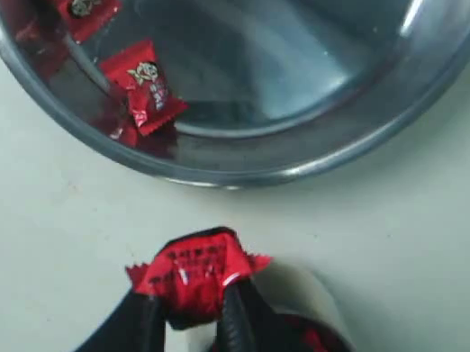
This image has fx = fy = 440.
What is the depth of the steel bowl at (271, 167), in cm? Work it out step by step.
Physical size ≈ 18.6 cm
Opposite edges: (21, 85), (450, 85)
Size in pixels = 450 − 21 = 429 px
Distance from the camera = focal length × physical size ÷ size in pixels = 440 × 18.6 ÷ 429 = 19.1 cm
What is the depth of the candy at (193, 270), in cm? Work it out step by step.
Physical size ≈ 2.3 cm
Opposite edges: (162, 303), (232, 230)
Size in pixels = √((232 − 162)² + (303 − 230)²) = 101 px
Distance from the camera = focal length × physical size ÷ size in pixels = 440 × 2.3 ÷ 101 = 10.0 cm
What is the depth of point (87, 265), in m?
0.24
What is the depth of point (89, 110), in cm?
20.9
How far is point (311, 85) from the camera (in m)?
0.23
